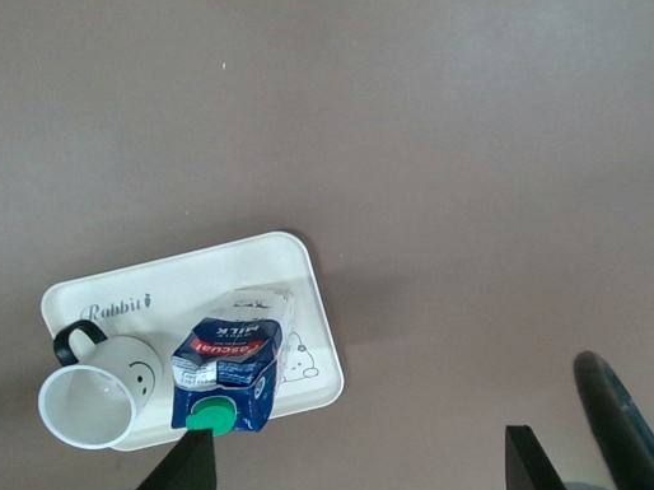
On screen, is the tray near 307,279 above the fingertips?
Yes.
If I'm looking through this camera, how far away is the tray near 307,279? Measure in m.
About 0.556 meters.
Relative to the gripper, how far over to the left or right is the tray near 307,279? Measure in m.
0.081 meters left.
